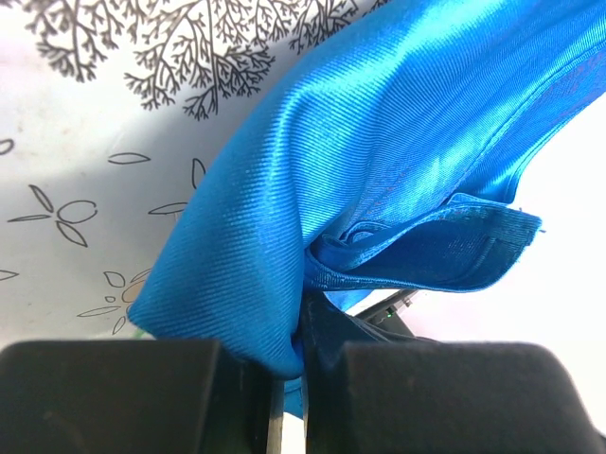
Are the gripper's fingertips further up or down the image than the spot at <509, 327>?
up
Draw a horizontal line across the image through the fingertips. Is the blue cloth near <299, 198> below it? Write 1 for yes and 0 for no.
0
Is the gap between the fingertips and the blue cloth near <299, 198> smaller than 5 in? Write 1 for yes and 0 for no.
1
